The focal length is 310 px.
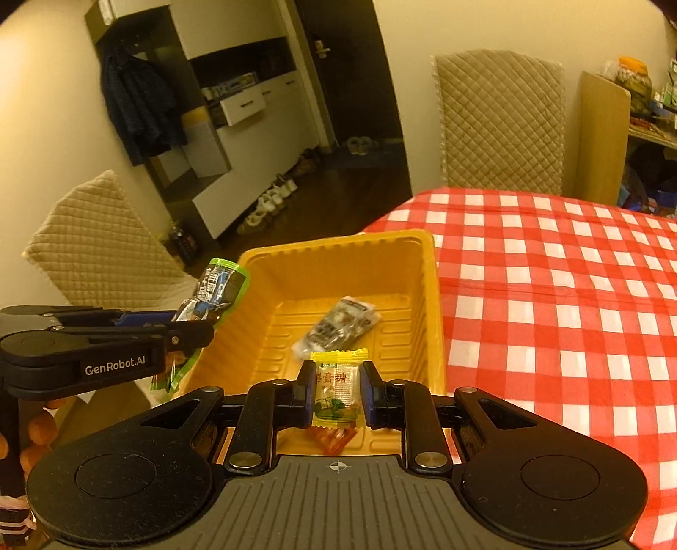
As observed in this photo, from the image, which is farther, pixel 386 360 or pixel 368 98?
pixel 368 98

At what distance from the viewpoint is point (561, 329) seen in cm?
25.9

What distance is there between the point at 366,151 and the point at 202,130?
1.50m

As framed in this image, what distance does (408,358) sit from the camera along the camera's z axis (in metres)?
0.29

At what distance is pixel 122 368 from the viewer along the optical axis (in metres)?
0.12

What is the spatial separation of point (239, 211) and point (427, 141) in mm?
1434

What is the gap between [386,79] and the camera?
2309 millimetres

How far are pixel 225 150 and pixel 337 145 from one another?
1428 mm

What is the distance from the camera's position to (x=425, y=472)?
54mm

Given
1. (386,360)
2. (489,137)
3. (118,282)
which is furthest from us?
(118,282)

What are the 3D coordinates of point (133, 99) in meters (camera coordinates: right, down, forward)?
(-1.205, -1.145, 1.321)

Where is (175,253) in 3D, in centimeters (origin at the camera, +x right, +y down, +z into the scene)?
(-112.0, -27.7, 198.9)

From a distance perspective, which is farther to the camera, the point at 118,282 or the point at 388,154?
the point at 388,154

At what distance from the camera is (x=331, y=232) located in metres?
1.88

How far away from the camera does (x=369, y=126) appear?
2753 mm

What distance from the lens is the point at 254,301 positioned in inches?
13.77

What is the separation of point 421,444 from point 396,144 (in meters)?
3.04
